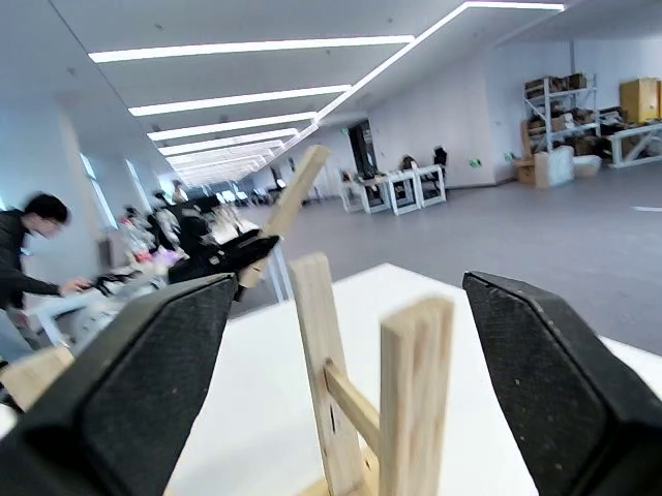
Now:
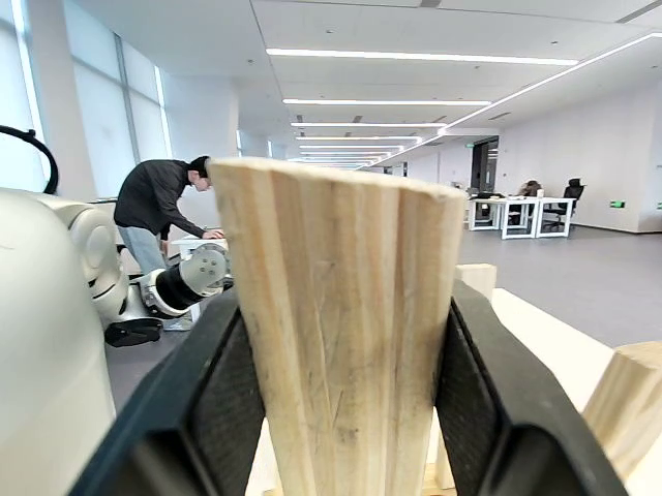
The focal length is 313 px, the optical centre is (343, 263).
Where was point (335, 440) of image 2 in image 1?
out of view
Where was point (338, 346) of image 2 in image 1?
out of view
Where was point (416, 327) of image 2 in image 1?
moved
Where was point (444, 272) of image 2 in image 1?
moved
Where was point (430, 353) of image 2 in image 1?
moved
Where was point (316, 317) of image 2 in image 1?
out of view
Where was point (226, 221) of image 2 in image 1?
moved
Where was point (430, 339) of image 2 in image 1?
moved
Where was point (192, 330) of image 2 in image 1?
on the gripper
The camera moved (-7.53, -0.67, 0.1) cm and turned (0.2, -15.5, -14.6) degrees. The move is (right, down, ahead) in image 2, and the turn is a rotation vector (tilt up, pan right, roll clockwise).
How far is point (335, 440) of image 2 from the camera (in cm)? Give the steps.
Same point in image 1: out of view, so can't triangulate
Depth by eye ≈ 8.2 cm
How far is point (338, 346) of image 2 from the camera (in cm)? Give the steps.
Same point in image 1: out of view, so can't triangulate
Depth by eye ≈ 7.0 cm
